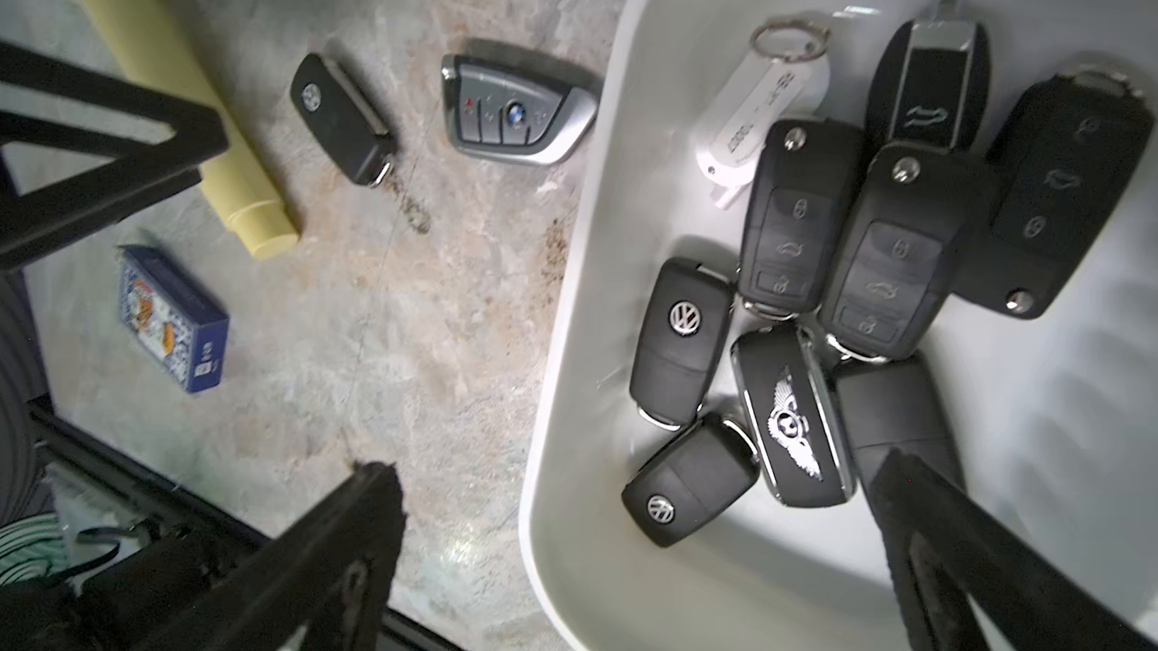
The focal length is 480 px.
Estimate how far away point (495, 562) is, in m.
0.261
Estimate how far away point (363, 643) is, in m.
0.082
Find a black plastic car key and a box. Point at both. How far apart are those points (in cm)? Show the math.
Black plastic car key: at (698, 474), depth ≈ 20.4 cm
Box: at (167, 312), depth ≈ 32.3 cm
Offset across the image ≈ 34.7 cm
Depth offset = 32.3 - 20.4 = 11.9 cm
Straight-line distance = sqrt(offset across the image^2 + depth offset^2) = sqrt(34.7^2 + 11.9^2) = 36.7 cm
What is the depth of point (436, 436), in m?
0.266
